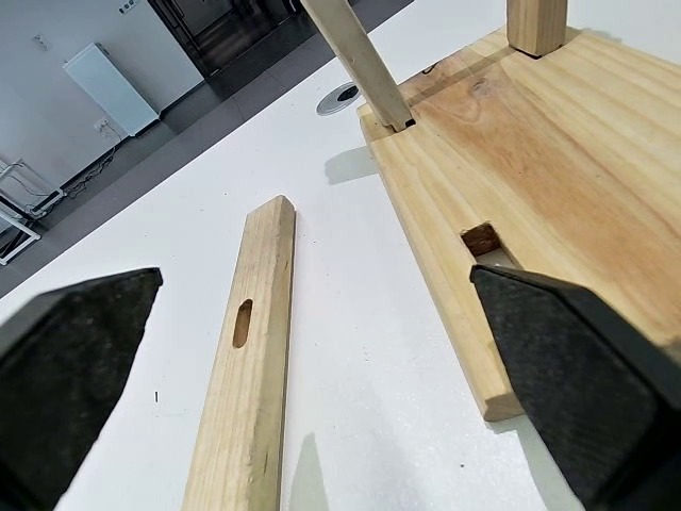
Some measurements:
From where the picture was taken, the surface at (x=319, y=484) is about 132 mm away.
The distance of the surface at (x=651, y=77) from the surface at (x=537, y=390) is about 189 mm.
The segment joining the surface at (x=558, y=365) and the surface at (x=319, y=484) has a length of 111 mm.
